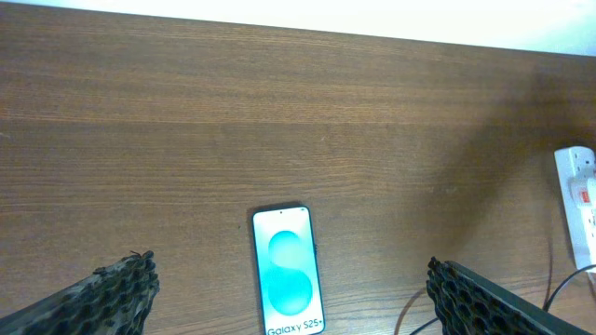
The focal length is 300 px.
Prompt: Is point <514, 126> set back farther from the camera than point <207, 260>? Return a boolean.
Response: true

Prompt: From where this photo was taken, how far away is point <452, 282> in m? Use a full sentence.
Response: The camera is separated from point <452, 282> by 0.089m.

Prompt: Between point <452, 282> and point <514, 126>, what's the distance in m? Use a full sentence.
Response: Point <452, 282> and point <514, 126> are 0.555m apart.

